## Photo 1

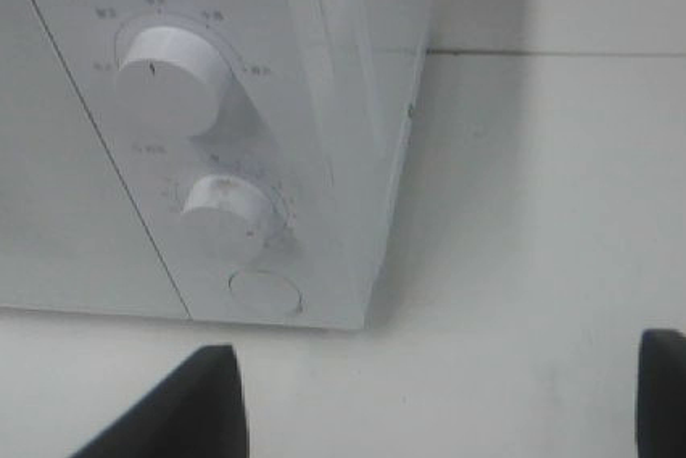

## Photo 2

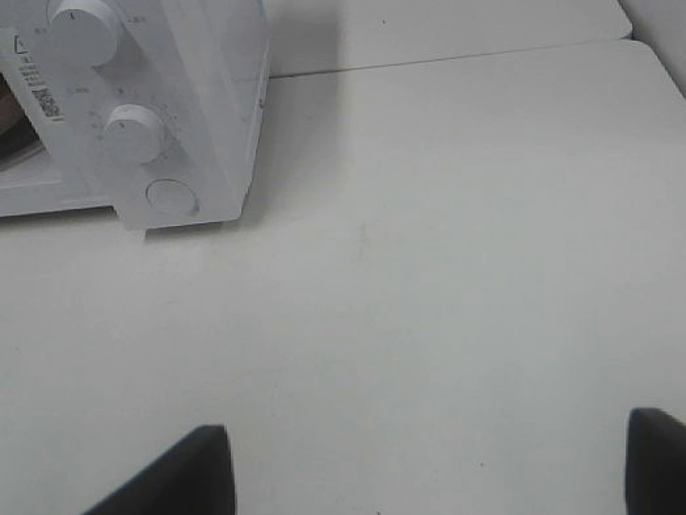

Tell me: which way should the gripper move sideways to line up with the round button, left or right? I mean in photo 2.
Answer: left
